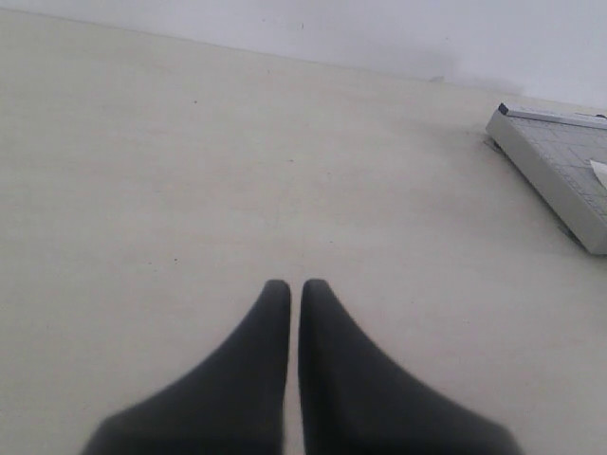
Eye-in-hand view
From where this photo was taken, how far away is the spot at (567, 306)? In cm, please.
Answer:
38.4 centimetres
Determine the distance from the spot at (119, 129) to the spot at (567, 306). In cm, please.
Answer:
42.7 centimetres
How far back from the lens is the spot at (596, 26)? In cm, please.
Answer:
67.7 centimetres
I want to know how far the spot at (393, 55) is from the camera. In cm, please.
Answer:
67.0 centimetres
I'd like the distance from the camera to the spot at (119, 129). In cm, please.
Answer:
43.6 centimetres
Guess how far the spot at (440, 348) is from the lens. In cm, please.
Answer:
32.3 centimetres
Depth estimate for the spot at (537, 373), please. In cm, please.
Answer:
32.6 centimetres
